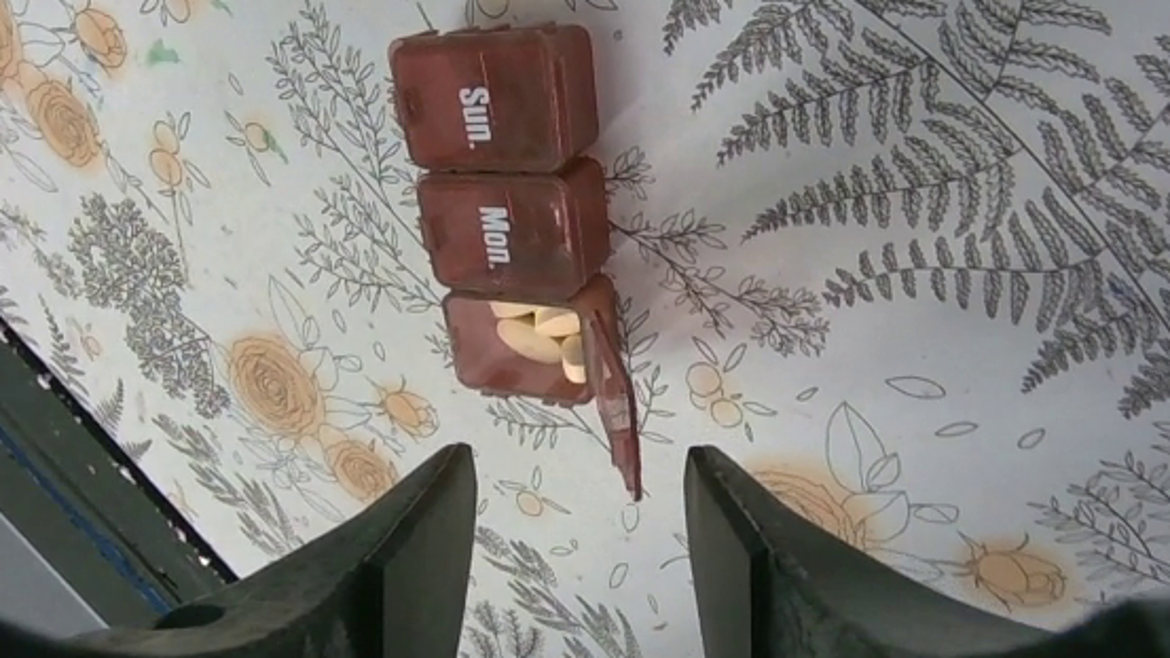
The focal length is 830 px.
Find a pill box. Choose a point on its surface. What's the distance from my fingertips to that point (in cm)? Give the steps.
Where the fingertips would meet: pixel (573, 468), depth ~ 14.9 cm
Pill box: pixel (498, 98), depth ~ 16.8 cm
Ahead = object depth - fingertip depth = 16.8 - 14.9 = 1.9 cm
Right of the fingertips ~ -1.6 cm
Down from the fingertips ~ -7.3 cm
Total distance = sqrt(ahead**2 + right**2 + down**2) = sqrt(1.9**2 + (-1.6)**2 + (-7.3)**2) = 7.7 cm
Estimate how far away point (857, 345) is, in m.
0.19
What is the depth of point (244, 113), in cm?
22.9
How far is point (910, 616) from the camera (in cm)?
7.3
